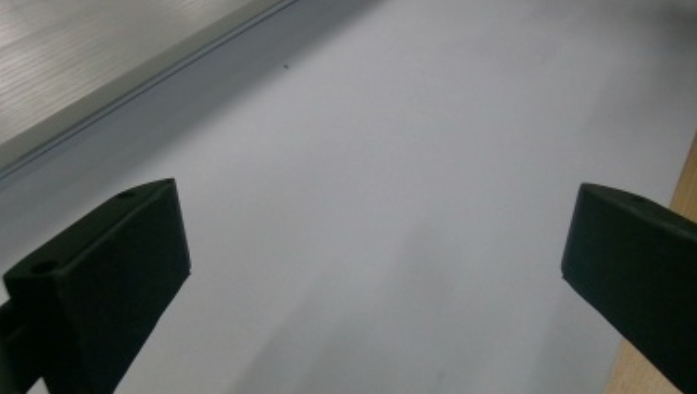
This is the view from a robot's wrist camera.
Question: depth check: the spot at (49, 333) vs the spot at (683, 147), which is farther
Answer in a sentence.
Answer: In terms of distance to the camera, between the spot at (49, 333) and the spot at (683, 147) the larger belongs to the spot at (683, 147).

Question: For this image, is the spot at (346, 352) less than 20 centimetres away from the camera? Answer yes or no.
Answer: yes

Question: Which is closest to the camera between the spot at (530, 121) and the spot at (279, 270)? Answer in a sentence.
Answer: From the camera's viewpoint, the closer of the spot at (530, 121) and the spot at (279, 270) is the spot at (279, 270).

